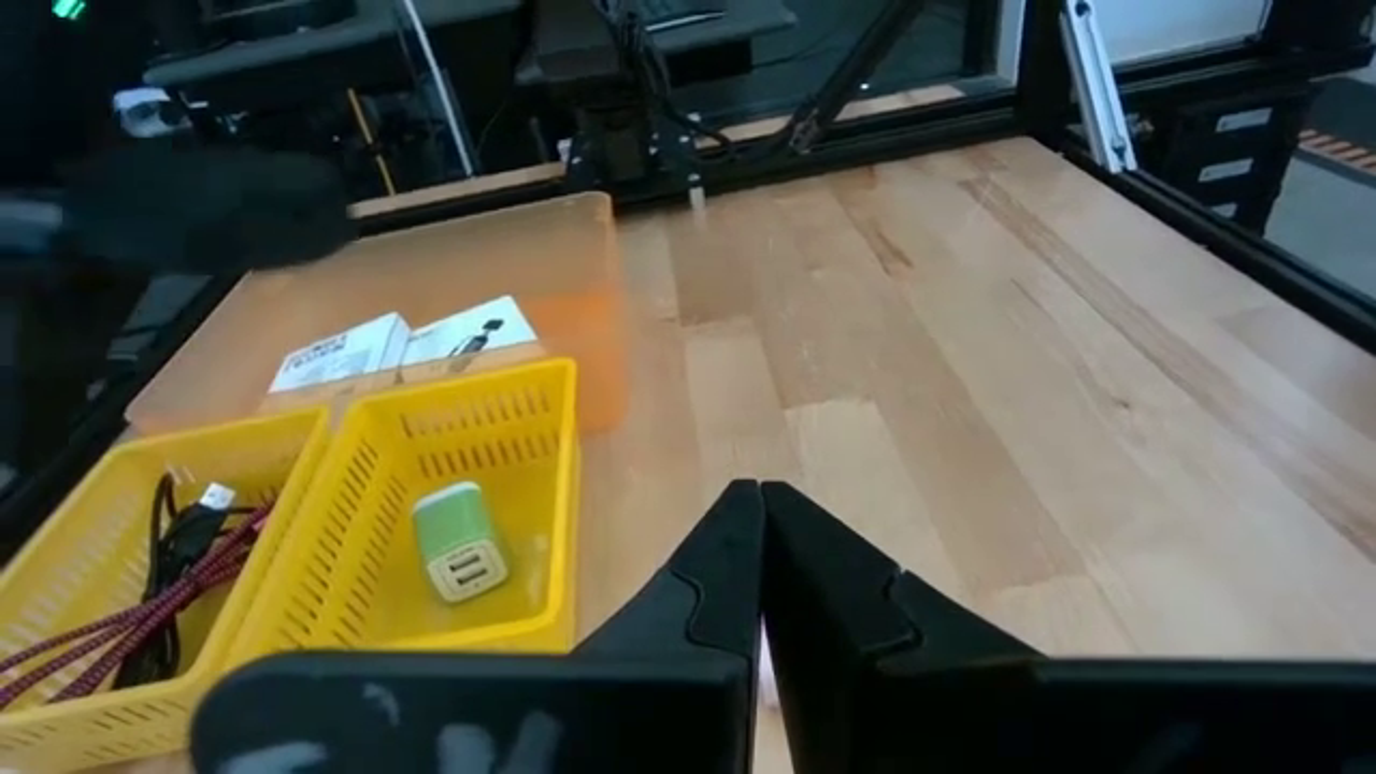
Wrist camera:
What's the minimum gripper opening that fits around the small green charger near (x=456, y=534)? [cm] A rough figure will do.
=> Roughly 3 centimetres.
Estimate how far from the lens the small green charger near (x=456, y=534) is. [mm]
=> Estimated at 284 millimetres.
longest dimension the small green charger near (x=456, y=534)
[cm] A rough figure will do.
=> I make the small green charger near (x=456, y=534) about 5 centimetres.
